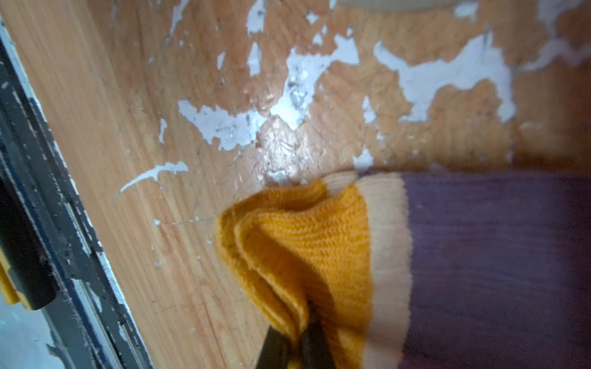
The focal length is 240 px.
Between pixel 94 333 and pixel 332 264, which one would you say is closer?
pixel 332 264

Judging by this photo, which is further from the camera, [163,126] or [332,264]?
[163,126]

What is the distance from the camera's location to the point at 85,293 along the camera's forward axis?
0.179 meters

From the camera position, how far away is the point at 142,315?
5.89 inches

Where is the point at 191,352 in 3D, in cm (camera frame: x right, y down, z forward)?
(-6.0, 9.1, 14.1)

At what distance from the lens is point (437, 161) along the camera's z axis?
6.9 centimetres

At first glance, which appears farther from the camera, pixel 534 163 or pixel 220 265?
pixel 220 265

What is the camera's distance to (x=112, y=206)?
130 millimetres

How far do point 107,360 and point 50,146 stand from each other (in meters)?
0.162

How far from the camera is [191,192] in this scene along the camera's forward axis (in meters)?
0.106

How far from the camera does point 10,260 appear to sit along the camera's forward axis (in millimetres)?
162

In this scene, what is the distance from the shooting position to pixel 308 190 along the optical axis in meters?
0.082

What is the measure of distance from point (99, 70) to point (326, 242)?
121 millimetres

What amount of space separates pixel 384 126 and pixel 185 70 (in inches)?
2.95

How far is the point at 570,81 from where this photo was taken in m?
0.055

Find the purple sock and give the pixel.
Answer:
(496,268)

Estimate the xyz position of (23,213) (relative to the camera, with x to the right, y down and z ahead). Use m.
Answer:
(-0.193, 0.019, 0.169)

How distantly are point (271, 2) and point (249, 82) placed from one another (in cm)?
2.3
